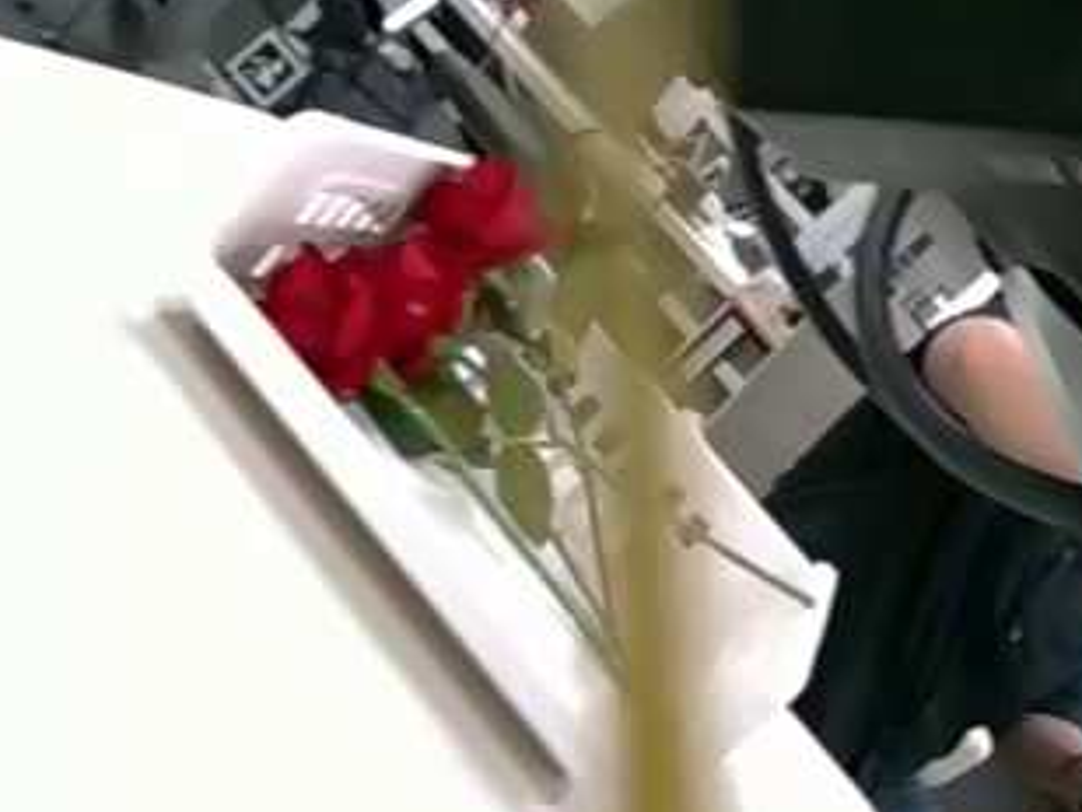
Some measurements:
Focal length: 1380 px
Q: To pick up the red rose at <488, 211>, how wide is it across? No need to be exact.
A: Probably around 6 cm.
